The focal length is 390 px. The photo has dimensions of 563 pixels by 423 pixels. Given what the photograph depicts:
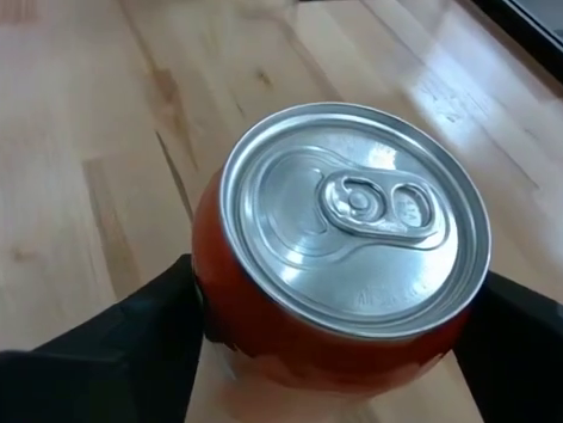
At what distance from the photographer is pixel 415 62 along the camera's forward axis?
12.60 inches

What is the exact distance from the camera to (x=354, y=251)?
75 mm

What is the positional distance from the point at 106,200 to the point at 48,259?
4.0 cm

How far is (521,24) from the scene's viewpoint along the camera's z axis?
36.8 centimetres

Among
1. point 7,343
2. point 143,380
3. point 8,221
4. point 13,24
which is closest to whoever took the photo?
point 143,380

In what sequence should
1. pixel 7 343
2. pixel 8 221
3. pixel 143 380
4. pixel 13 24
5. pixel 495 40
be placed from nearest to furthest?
pixel 143 380
pixel 7 343
pixel 8 221
pixel 13 24
pixel 495 40

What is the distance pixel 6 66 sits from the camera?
0.242m

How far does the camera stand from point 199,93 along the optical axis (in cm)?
25.7

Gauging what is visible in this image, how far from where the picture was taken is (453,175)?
8.9 cm

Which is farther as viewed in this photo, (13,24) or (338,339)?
(13,24)

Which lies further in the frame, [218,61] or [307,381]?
[218,61]

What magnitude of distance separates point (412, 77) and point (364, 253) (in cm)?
27.6

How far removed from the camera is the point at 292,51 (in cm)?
29.9

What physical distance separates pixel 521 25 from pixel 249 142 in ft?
1.346

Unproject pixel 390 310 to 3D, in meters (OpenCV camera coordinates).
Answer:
(0.020, 0.018, 0.070)

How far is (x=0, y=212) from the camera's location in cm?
19.1

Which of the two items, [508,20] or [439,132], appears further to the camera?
[508,20]

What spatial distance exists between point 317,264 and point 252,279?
1.3 cm

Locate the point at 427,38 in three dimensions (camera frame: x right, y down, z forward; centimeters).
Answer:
(13.3, -15.7, 34.4)

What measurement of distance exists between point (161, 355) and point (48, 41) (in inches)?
10.52

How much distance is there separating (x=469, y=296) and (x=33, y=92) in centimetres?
25.9

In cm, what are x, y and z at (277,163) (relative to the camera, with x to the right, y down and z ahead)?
(-0.1, -1.0, 8.3)

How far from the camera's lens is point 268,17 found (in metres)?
0.318
